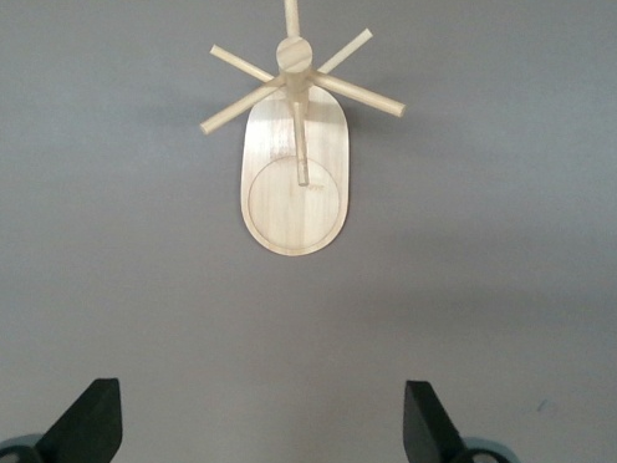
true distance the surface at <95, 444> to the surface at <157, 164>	20.8 in.
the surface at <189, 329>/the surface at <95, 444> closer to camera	The surface at <95, 444>.
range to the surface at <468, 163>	24.7 in.
